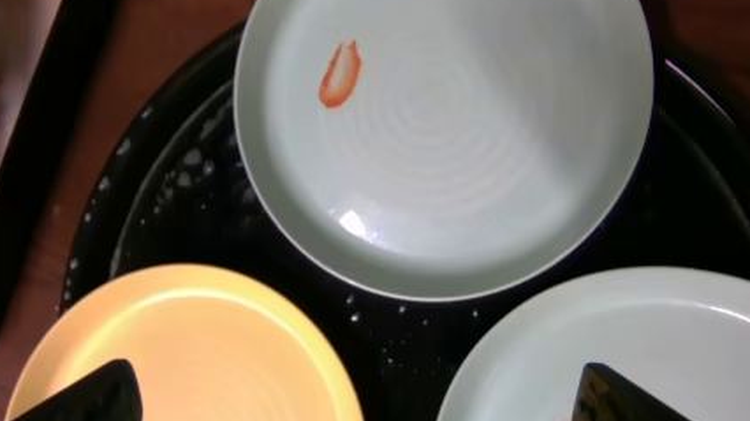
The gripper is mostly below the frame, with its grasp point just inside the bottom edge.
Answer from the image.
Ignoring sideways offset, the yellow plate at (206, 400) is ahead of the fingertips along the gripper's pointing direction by 150 millimetres.
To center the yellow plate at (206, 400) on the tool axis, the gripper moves 74 millimetres to the left and 140 millimetres down.
